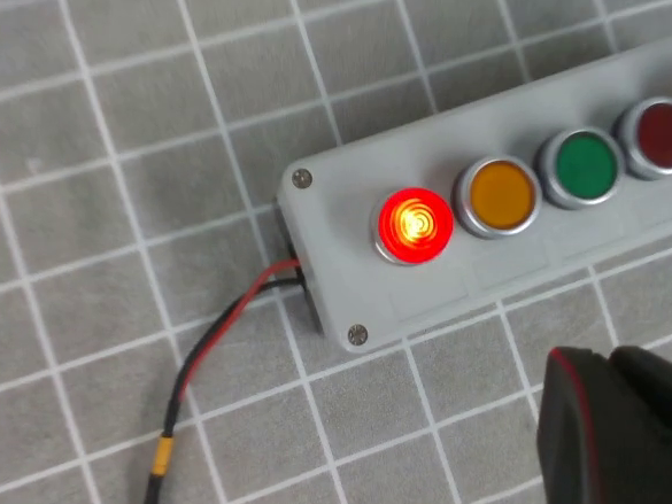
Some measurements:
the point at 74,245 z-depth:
28.9 cm
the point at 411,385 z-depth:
30.6 cm
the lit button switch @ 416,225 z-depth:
22.6 cm
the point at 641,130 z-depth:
25.1 cm
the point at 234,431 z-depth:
29.3 cm
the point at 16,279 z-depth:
28.5 cm
